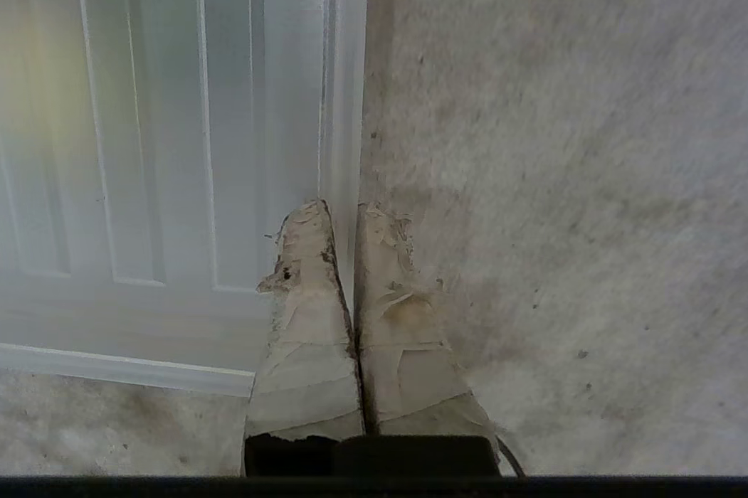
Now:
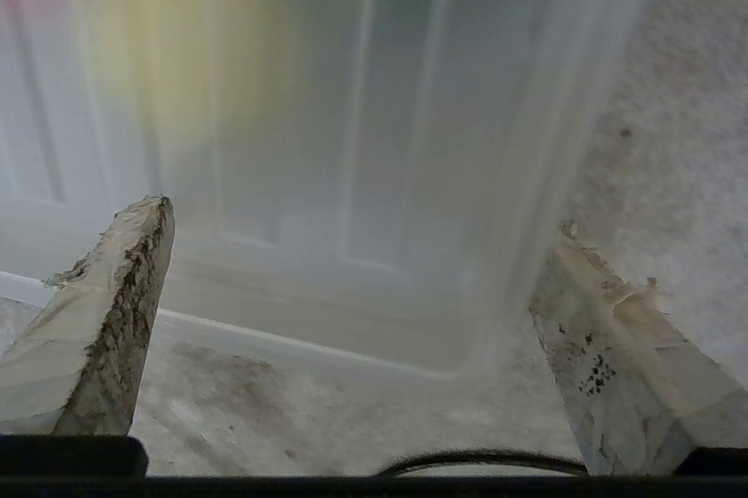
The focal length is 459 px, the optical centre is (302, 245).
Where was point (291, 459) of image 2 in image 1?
[184, 464]
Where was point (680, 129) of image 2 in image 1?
[404, 133]
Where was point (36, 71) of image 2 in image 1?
out of view
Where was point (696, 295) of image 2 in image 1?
[447, 247]
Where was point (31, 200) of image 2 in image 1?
out of view
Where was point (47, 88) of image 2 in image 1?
out of view
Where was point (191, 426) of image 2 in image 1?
[84, 455]
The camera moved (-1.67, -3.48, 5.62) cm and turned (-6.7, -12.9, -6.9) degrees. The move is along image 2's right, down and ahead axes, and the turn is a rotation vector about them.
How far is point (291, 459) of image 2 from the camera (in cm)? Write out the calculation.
In image 1: (184, 464)
Lens distortion: small
With the camera's turn undone = (184, 464) rotated by (6.7, 12.9, 6.9) degrees = (272, 387)
Parallax in y = 387 - 459 = -72 px
Pixels from centre = 387 - 245 = 142 px
Depth = (focal length · move down - pixels from centre · move ahead) / parallax = (459 · (-3.48) - 142 · 5.62) / (-72) = (-1597.32 - 798.04) / (-72) = -2395.36 / (-72) = 33.3 cm
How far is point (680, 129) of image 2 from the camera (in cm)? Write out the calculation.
In image 1: (404, 133)
Lens distortion: small
With the camera's turn undone = (404, 133) rotated by (6.7, 12.9, 6.9) degrees = (545, 83)
Parallax in x = 545 - 680 = -135 px
Pixels from centre = 545 - 302 = 243 px
Depth = (focal length · move right - pixels from centre · move ahead) / parallax = (459 · (-1.67) - 243 · 5.62) / (-135) = (-766.53 - 1365.66) / (-135) = -2132.19 / (-135) = 15.8 cm
